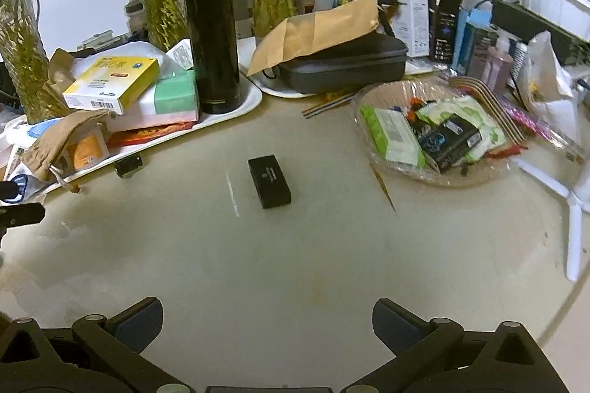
Operator: Which one's further back, the white tray at (250, 103) or the yellow box at (112, 84)?
Robot: white tray
Operator: I need to know which is nearer the camera, the flat black box at (270, 181) or the brown envelope at (316, 32).
Robot: flat black box
Operator: Give your best guess for how wide the flat black box at (270, 181) is. (Unit: centimeters) Number only.
Robot: 3.3
Operator: Estimate how far from the lens the tall black flask at (211, 32) is. (Unit: centimeters) Number only.
Robot: 36.6
